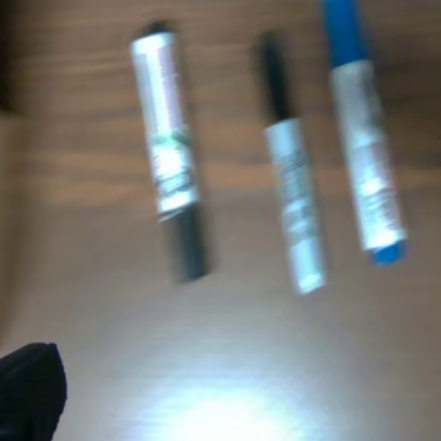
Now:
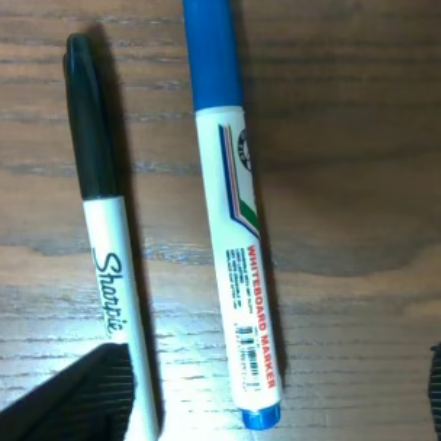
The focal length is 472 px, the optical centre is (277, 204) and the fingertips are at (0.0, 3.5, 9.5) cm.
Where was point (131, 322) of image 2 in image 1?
[308, 194]
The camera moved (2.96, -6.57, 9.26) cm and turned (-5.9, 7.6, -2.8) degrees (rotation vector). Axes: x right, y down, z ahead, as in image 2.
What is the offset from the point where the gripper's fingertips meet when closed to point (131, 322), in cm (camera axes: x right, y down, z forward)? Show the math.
In image 1: (308, 194)
Lens distortion: small
Without the rotation = (308, 194) rotated by (5.9, -7.6, 2.8) degrees = (247, 145)
Disparity in y = 145 - 322 = -177 px
Pixels from centre = 145 - 204 = -59 px
Depth = (focal length × move down - pixels from centre × move ahead) / disparity = (472 × (-6.57) - (-59) × 9.26) / (-177) = (-3101.04 - (-546.34)) / (-177) = -2554.7 / (-177) = 14.4 cm
Right of the camera = (x - centre x) × depth / focal length = (131 - 277) × 14.4 / 472 = -4.5 cm
Down from the camera = (y - centre y) × depth / focal length = (322 - 204) × 14.4 / 472 = 3.6 cm
Offset = (right, down, depth) - fingertips = (-4.5, 3.6, 14.4) - (0.0, 3.5, 9.5) = (-4.5, 0.1, 4.9) cm
Between the fingers? no
